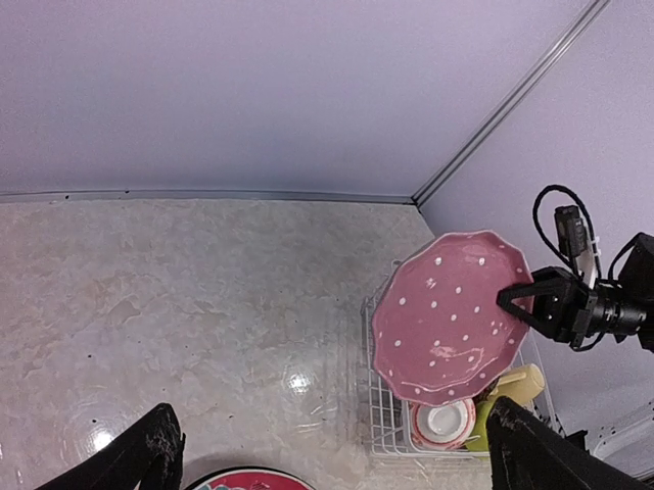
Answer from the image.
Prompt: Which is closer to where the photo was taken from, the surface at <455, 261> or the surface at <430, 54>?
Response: The surface at <455, 261>.

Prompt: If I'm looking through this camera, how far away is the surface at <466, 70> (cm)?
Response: 65.9 cm.

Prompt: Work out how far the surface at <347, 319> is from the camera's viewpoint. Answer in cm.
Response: 60.4 cm.

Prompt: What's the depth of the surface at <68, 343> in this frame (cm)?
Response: 34.1 cm.

